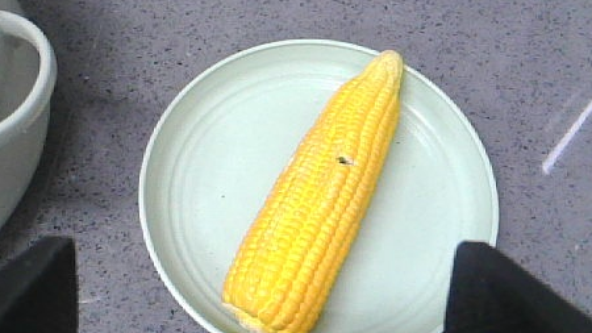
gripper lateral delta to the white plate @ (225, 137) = 23mm to the left.
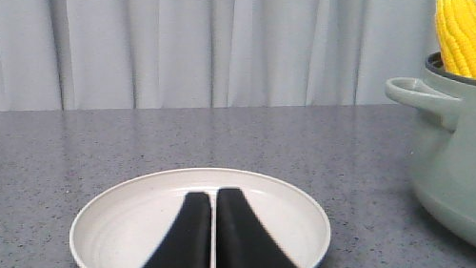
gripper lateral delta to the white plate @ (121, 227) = 70mm to the left.
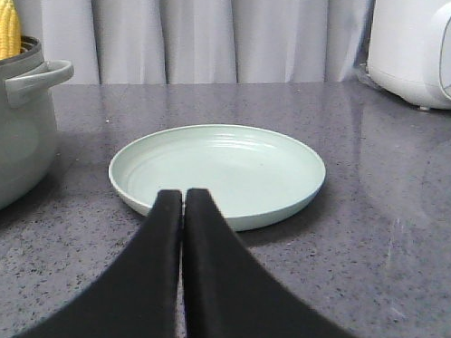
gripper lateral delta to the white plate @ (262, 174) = 78mm to the right.
